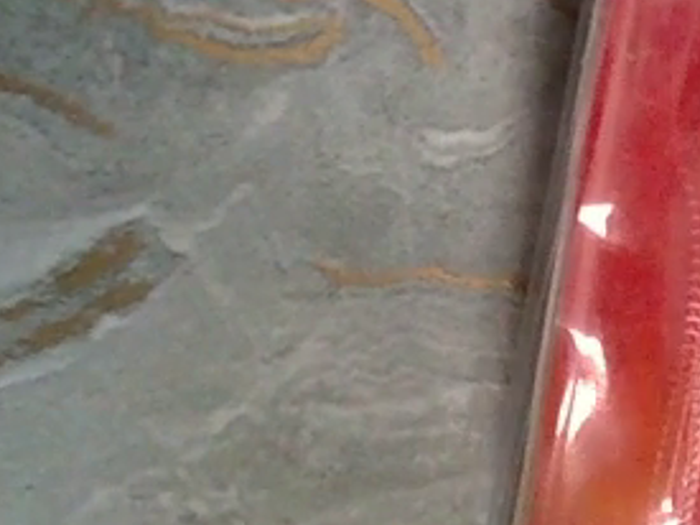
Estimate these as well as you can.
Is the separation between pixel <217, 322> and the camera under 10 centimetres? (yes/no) yes
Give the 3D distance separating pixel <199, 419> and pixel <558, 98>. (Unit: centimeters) 3.9
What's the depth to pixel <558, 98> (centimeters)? 8.2
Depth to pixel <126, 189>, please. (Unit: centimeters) 7.4
